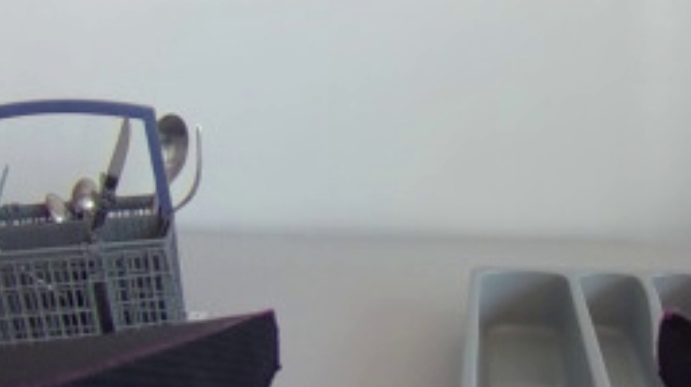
Question: When you look at this picture and think about how far things are from the camera, which would you say is nearer, pixel (127, 313) or pixel (549, 4)?
Answer: Pixel (127, 313).

Question: I need to know: is pixel (52, 154) nearer the camera than pixel (600, 71) is? Return a boolean.
Answer: False

Question: Between pixel (348, 84) and pixel (600, 71), what's the distance in centimetres?
Answer: 33.3cm.

Question: Please tell me the depth of pixel (560, 202) as seen from the camera. Give it in centimetres.
Answer: 78.2cm.

Question: Tell me the distance from the camera to pixel (348, 84). Give it in centimetres.
Answer: 79.4cm.

Question: Could you estimate how far pixel (337, 119) is from the camera in centimetres?
Answer: 80.7cm.

Question: Give the 3D distance separating pixel (549, 4) and pixel (52, 154). Give it in centimetres.
Answer: 76.6cm.

